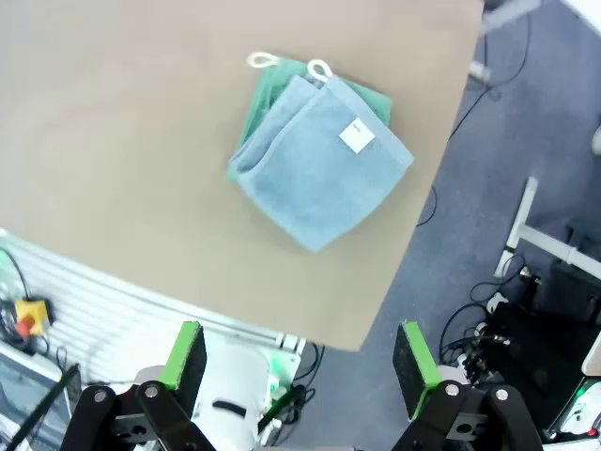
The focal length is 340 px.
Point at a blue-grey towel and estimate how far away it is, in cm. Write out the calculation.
Pixel: (324, 164)
Edge pixels: (268, 215), (368, 106)
Size in pixels = √((368 − 268)² + (215 − 106)²) = 148 px
True size ≈ 18.3 cm
Distance from the camera = focal length × true size / size in pixels = 340 × 18.3 / 148 = 42.0 cm
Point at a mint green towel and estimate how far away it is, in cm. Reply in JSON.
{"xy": [273, 89], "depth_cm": 40.0}
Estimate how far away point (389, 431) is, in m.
1.711
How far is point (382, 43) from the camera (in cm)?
40.5
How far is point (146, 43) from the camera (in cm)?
39.2
